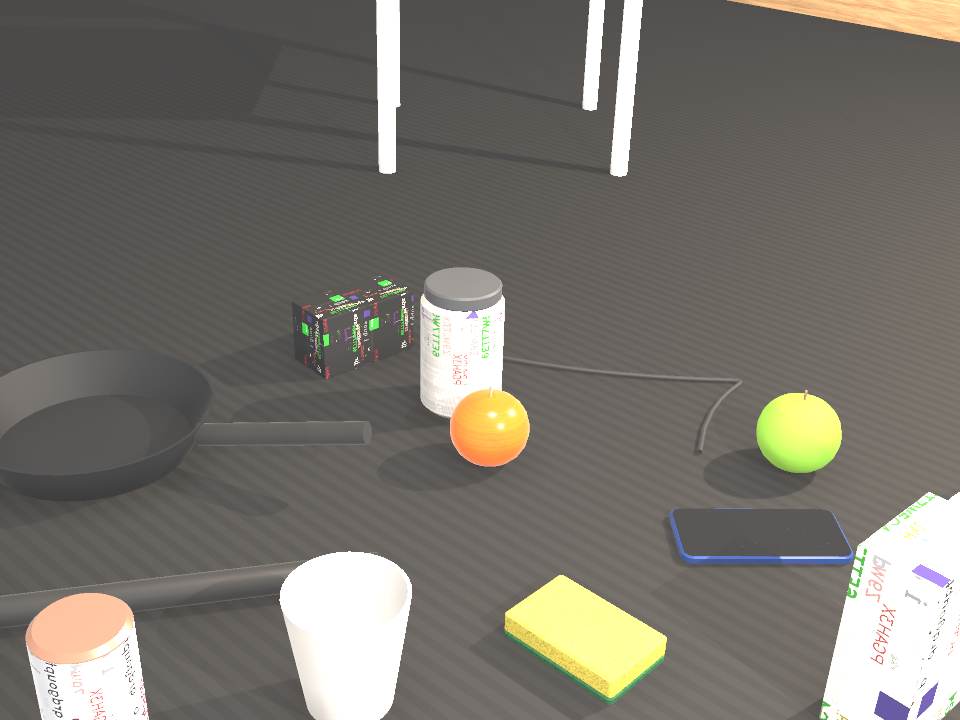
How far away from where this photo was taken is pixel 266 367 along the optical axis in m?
1.291

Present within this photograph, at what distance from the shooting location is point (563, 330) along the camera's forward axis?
4.565 feet

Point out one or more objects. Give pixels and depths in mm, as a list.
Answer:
- phone (759, 536): 1025 mm

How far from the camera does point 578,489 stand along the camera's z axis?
43.18 inches

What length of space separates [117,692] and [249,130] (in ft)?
4.816

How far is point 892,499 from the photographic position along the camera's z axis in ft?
3.596

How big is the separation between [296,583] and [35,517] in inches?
13.40

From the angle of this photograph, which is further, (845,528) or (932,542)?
(845,528)

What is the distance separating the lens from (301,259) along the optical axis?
1.558 metres

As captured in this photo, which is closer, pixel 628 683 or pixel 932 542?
pixel 932 542

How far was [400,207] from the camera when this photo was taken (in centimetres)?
174.0

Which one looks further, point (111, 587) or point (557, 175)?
point (557, 175)

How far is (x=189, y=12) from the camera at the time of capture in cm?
289.8

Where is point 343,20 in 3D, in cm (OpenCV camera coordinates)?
(-33.9, -84.2, 286.5)

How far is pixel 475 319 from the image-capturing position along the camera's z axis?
3.752ft

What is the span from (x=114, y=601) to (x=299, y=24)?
228.5cm

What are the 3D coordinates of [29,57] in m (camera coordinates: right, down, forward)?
(-0.962, -0.646, 2.464)

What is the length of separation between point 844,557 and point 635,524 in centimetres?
18.3
